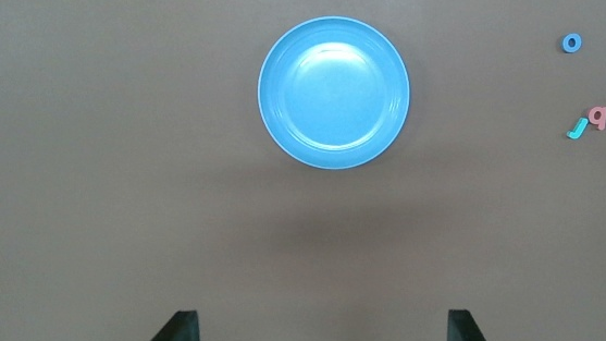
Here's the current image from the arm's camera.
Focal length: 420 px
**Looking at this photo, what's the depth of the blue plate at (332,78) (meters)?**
0.56 m

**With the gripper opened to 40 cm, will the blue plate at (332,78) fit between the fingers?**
Yes

